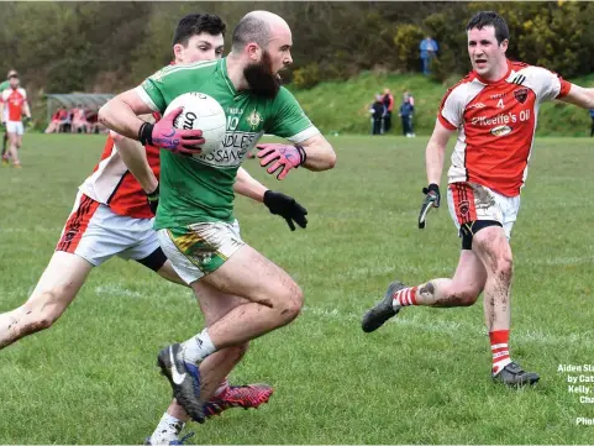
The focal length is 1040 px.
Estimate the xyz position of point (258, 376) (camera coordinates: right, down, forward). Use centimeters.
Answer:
(-24, 94, 638)

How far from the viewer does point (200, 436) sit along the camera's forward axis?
526 centimetres

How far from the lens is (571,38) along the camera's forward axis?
45.5 metres

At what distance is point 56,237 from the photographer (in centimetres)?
1309

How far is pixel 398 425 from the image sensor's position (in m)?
5.27

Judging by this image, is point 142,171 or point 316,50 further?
point 316,50

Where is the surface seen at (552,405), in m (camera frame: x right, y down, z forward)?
(1.35, 0.97, 5.54)

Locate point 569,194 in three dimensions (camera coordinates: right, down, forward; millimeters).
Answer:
(4703, -490, 18036)

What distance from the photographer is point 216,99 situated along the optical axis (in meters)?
4.81

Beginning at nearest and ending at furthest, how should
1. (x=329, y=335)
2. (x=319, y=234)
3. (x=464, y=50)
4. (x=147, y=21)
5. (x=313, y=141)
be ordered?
(x=313, y=141), (x=329, y=335), (x=319, y=234), (x=464, y=50), (x=147, y=21)

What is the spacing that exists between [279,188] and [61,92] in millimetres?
55880

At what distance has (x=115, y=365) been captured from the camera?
260 inches

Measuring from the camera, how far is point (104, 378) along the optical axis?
6.35 m

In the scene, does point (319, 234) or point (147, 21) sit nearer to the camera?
point (319, 234)

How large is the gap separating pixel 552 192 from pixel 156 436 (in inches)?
575

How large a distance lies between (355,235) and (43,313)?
26.0ft

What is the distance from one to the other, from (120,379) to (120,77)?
2659 inches

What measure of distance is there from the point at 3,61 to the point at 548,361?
7195cm

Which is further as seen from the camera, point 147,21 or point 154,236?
point 147,21

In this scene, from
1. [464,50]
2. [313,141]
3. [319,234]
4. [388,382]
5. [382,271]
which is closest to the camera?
[313,141]

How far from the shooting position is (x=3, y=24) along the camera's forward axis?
240 feet

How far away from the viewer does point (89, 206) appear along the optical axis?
18.4 ft

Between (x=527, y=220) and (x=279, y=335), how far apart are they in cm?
775
